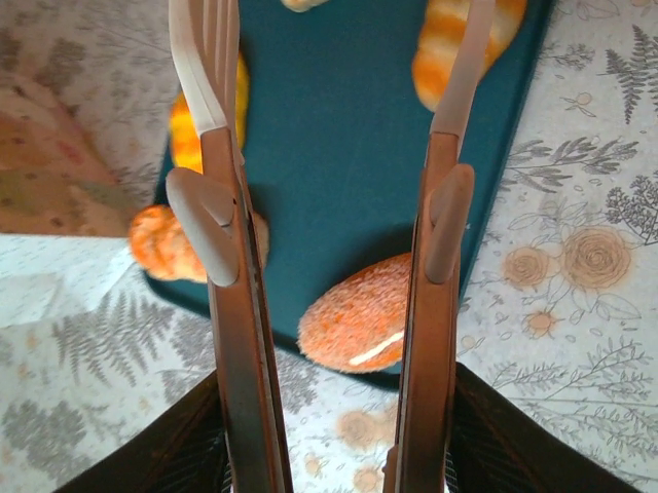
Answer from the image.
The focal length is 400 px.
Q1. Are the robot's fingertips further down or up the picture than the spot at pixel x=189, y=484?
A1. up

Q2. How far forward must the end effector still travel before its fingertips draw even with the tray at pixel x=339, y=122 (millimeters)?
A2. 244 mm

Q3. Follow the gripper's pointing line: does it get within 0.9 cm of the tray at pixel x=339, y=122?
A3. no

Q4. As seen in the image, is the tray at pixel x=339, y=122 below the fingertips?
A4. no

